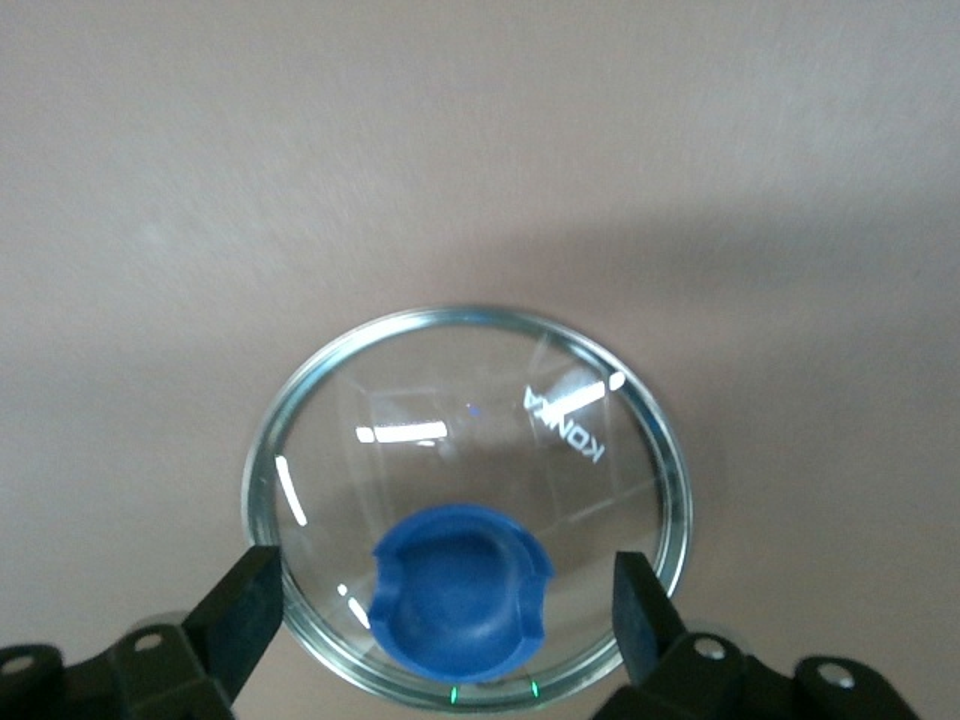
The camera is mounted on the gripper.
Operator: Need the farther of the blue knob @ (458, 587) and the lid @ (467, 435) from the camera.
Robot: lid
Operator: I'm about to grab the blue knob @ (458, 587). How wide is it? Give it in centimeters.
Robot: 5.2
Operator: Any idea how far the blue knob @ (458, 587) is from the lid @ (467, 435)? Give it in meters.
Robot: 0.061
